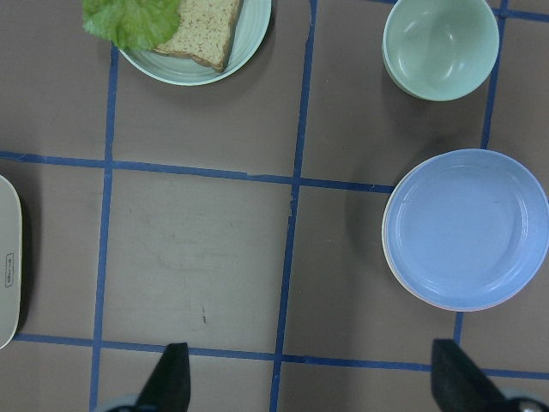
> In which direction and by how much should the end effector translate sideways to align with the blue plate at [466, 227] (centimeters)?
23.3 to the right
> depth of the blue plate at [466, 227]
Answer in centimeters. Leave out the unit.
52.2
